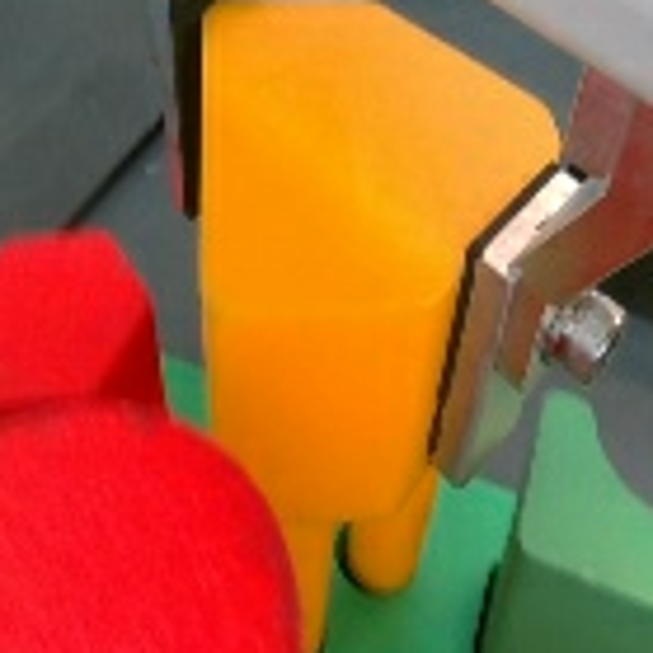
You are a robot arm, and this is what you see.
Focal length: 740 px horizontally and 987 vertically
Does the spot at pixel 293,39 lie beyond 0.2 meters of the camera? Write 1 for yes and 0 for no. 0
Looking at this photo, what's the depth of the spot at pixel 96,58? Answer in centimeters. 37.9 centimeters.
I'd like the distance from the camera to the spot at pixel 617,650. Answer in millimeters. 144 millimeters.
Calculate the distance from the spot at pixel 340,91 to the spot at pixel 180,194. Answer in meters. 0.044 meters.
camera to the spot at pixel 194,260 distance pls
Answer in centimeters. 34.6 centimeters.
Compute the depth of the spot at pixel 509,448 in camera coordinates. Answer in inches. 11.3 inches.
